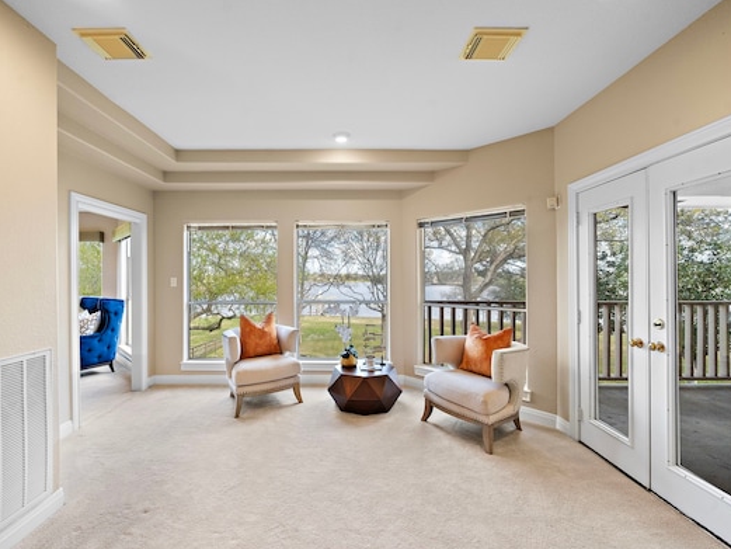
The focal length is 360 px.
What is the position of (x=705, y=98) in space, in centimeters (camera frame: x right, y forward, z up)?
(175, 198, 91)

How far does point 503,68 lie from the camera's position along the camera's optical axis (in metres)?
2.37

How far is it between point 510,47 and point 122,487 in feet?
11.6

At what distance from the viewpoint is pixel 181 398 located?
3.87 m

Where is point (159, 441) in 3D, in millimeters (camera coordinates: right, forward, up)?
(-1660, 2825, -1340)

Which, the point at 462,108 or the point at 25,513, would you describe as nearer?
the point at 25,513

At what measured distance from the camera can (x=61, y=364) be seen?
2953mm

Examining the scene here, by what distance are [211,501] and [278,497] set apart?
386mm

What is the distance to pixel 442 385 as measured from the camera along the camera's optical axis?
3.11 metres

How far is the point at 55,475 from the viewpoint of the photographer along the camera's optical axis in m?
1.98

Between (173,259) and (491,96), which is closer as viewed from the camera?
(491,96)

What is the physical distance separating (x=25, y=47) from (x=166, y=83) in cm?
75

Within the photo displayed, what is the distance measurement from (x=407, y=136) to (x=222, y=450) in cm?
312

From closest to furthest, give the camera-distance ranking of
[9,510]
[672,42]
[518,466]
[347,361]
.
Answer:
[9,510]
[672,42]
[518,466]
[347,361]

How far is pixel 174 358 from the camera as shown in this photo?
14.3ft

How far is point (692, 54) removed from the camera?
80.7 inches

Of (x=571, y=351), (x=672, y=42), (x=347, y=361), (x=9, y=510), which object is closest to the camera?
(x=9, y=510)

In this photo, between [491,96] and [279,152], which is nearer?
[491,96]

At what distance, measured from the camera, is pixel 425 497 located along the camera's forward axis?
7.14 ft

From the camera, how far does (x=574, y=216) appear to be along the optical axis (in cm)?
302

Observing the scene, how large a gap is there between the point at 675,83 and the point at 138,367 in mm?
5312

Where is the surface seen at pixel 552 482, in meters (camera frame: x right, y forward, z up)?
(1.18, 2.38, -1.32)

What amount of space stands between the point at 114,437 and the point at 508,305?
3801mm
